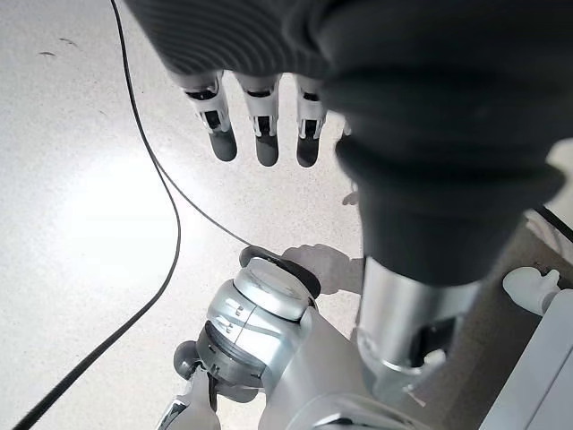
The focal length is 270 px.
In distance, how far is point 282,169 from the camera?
629mm

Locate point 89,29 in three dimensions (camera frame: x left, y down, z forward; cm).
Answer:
(41.7, -45.2, 59.1)

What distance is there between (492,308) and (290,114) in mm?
679

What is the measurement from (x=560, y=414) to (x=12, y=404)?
1027 mm

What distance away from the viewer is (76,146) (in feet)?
1.904

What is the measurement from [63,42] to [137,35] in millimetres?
157

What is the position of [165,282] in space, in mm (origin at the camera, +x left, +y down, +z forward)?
(253, 96, 592)

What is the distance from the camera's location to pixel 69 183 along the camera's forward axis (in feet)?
1.894

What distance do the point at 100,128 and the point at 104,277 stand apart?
1.039 ft

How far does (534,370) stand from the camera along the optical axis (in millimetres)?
523

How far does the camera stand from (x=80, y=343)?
0.576 m

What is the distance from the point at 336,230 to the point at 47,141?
648 mm

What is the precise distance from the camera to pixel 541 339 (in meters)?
0.544

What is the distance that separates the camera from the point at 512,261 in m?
0.682

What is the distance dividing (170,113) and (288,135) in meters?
0.265

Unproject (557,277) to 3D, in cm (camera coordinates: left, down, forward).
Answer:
(-59.7, 8.5, 59.2)

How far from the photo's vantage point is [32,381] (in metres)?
0.567

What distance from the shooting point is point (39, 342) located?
569 mm
